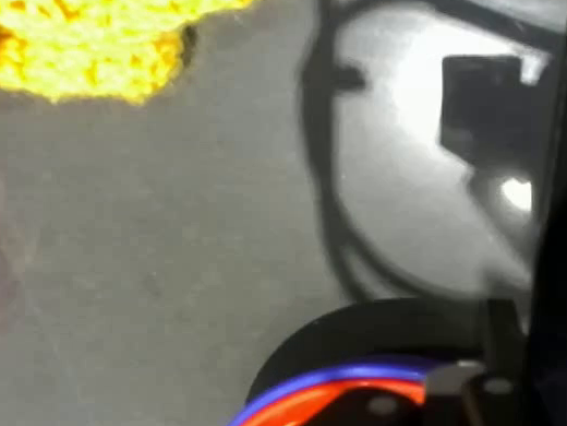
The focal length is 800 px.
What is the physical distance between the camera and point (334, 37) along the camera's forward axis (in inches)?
10.36

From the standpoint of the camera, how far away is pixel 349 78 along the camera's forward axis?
0.265 metres

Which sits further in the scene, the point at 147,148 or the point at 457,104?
the point at 147,148

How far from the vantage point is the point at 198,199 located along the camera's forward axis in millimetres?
295

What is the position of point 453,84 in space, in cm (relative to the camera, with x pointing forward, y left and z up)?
(25.6, -5.4, 4.1)

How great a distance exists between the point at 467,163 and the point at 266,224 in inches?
2.95

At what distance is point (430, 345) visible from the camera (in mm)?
284

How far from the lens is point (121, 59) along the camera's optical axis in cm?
26.5

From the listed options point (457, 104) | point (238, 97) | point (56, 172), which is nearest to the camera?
point (457, 104)

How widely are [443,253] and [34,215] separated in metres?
0.152

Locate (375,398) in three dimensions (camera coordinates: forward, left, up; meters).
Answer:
(0.118, -0.014, -0.028)

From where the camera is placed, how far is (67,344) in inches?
13.01

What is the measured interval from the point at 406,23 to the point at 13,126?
0.145m

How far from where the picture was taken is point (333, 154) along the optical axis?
0.901 ft

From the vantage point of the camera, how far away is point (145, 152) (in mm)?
295

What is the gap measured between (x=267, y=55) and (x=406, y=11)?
0.048 metres

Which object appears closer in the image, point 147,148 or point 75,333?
point 147,148

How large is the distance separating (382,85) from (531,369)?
0.472 feet

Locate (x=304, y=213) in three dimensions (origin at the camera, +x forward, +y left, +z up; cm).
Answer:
(28.4, -0.8, 0.0)

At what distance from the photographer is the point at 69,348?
0.331 meters

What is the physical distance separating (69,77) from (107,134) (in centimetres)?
3.1

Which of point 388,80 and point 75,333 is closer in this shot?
point 388,80

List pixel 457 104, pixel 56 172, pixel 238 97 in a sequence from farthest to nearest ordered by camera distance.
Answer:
pixel 56 172, pixel 238 97, pixel 457 104
